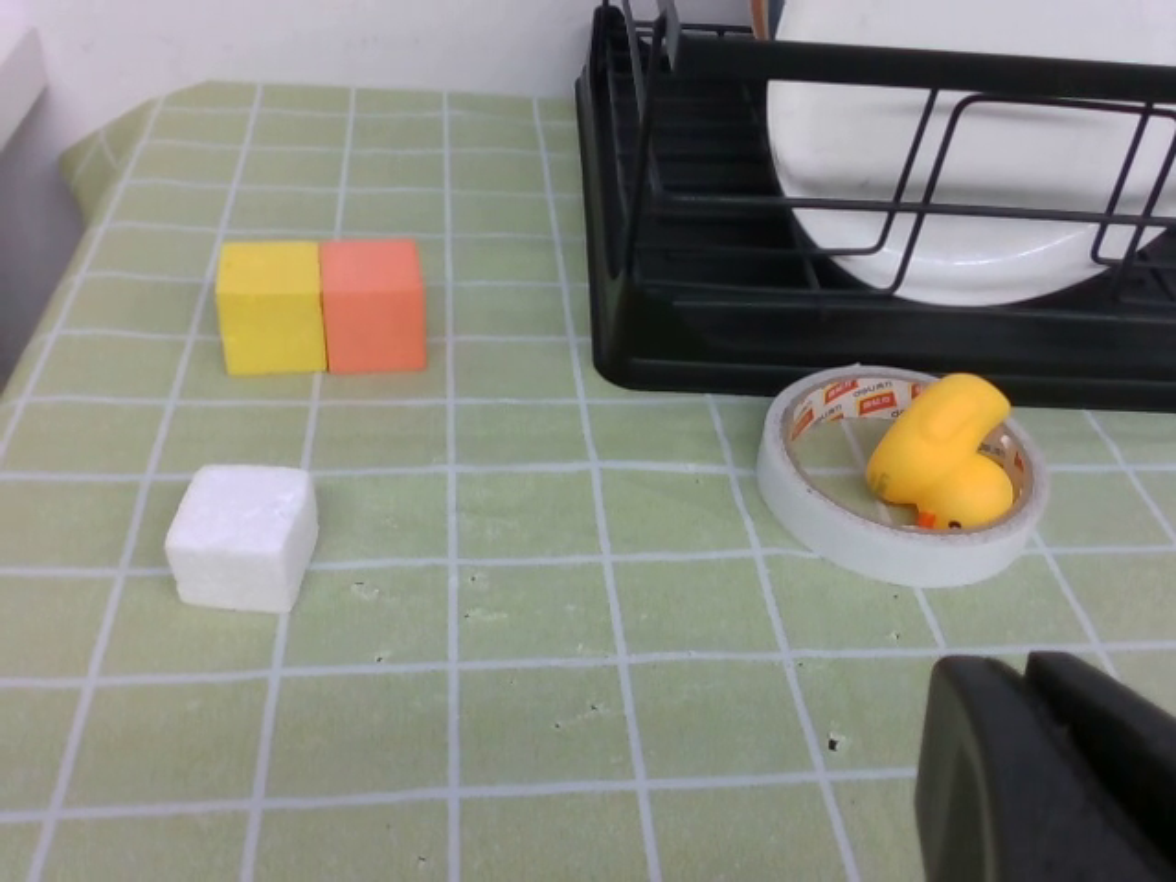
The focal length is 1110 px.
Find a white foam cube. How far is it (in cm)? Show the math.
Position in the image: (241, 533)
Edges: (167, 531), (315, 543)
Apparent size = √((315 - 167)² + (543 - 531)²) = 148 px
Actual size ≈ 4.4 cm
Depth = focal length · actual size / apparent size = 1110 · 4.4 / 148 = 33.0 cm
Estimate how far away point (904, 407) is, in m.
0.430
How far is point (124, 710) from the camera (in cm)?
31.0
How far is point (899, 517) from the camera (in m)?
0.388
